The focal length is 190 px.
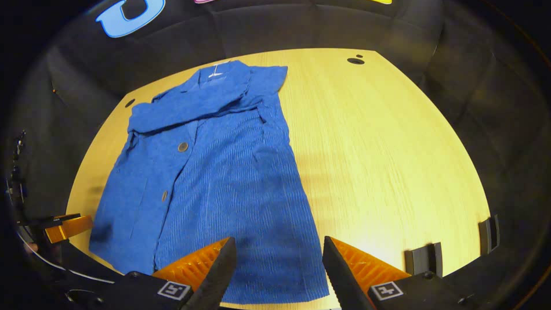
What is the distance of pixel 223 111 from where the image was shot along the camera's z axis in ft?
1.196

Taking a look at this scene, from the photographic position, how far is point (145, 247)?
0.630ft

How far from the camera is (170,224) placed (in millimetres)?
206

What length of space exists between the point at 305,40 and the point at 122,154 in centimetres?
68.4

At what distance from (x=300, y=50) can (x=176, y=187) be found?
637mm

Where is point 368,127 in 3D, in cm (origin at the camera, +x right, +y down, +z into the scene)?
(16.7, -6.0, 30.3)

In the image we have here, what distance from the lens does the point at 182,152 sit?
303mm

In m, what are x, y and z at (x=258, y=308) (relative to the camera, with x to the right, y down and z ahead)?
(-0.022, 0.212, 0.152)

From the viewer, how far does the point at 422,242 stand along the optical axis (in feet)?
0.553

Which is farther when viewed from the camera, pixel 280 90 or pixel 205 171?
pixel 280 90

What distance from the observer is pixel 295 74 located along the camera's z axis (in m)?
0.454

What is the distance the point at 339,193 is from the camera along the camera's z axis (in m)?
0.239

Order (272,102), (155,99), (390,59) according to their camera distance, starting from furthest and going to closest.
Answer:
(390,59) → (155,99) → (272,102)

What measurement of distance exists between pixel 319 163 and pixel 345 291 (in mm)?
212

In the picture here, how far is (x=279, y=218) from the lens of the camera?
221 millimetres

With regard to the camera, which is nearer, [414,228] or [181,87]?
[414,228]

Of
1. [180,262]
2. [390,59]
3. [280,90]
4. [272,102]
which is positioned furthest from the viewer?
[390,59]

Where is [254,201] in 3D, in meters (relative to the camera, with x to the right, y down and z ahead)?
(-0.028, 0.070, 0.240)

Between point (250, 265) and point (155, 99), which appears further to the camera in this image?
point (155, 99)

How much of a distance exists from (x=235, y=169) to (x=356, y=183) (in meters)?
0.181

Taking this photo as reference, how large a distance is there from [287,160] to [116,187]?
13.73 inches

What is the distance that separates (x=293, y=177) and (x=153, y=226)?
0.223 m

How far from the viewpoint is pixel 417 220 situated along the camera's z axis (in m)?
0.191
